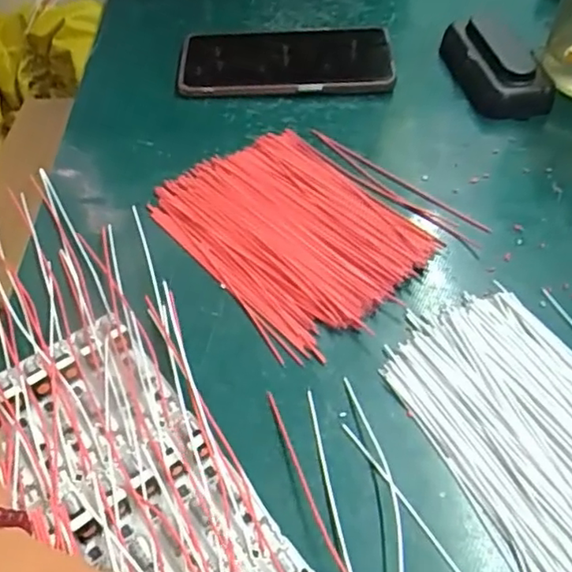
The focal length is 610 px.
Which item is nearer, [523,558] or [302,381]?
[523,558]

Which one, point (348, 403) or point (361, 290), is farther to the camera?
point (361, 290)

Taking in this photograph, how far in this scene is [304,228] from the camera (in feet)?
1.214

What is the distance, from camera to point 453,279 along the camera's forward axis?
0.356 meters

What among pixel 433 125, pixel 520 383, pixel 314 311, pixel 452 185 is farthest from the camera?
pixel 433 125

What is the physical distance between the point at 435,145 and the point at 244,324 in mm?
192

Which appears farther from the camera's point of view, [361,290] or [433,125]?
[433,125]

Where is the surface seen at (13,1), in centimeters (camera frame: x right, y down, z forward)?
(-60.6, -63.4, 132.6)

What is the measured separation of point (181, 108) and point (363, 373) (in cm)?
26.0

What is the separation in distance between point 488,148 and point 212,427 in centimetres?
27.3

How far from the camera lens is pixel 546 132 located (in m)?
0.435

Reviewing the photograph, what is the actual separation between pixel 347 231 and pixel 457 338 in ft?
0.306

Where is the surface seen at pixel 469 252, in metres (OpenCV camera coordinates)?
(0.108, -0.019, 0.369)

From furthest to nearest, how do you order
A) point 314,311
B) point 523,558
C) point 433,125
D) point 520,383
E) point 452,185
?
point 433,125
point 452,185
point 314,311
point 520,383
point 523,558

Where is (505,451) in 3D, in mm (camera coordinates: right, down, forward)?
(99, 76, 283)

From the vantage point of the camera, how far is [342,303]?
33.6 cm

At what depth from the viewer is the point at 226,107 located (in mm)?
458

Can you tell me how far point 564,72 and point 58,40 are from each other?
1092mm

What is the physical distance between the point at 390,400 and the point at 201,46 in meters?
0.523

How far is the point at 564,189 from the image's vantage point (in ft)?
1.306

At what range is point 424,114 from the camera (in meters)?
0.455

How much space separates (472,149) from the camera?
42.2cm

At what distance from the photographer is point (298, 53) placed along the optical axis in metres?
0.669
